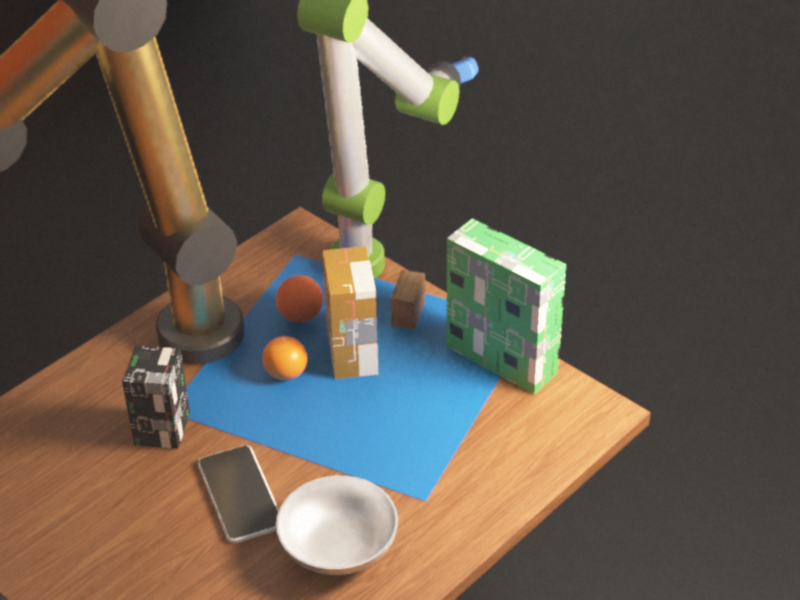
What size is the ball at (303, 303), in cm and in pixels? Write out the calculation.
True size ≈ 7.1 cm
Edge pixels: (282, 282), (315, 315)
Size in pixels = √((315 - 282)² + (315 - 282)²) = 47 px
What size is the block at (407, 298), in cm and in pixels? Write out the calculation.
True size ≈ 8.4 cm
Edge pixels: (403, 327), (411, 272)
Size in pixels = √((411 - 403)² + (327 - 272)²) = 56 px
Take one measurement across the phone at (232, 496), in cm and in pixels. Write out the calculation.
True size ≈ 7.7 cm
Edge pixels: (213, 504), (266, 483)
Size in pixels = √((266 - 213)² + (504 - 483)²) = 57 px
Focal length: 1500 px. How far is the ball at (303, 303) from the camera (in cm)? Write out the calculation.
Distance = focal length × true size / size in pixels = 1500 × 7.1 / 47 = 226.6 cm
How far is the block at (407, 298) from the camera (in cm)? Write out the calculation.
Distance = focal length × true size / size in pixels = 1500 × 8.4 / 56 = 225.0 cm
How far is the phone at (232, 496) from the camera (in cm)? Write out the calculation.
Distance = focal length × true size / size in pixels = 1500 × 7.7 / 57 = 202.6 cm
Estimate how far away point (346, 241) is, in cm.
232.7
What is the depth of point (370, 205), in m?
2.273
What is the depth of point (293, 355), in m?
2.162
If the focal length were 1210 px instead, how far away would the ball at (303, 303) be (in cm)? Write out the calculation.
Distance = focal length × true size / size in pixels = 1210 × 7.1 / 47 = 182.8 cm
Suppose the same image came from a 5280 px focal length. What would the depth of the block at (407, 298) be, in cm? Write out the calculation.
Distance = focal length × true size / size in pixels = 5280 × 8.4 / 56 = 792.0 cm
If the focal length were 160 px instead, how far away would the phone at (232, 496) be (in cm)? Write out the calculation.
Distance = focal length × true size / size in pixels = 160 × 7.7 / 57 = 21.6 cm
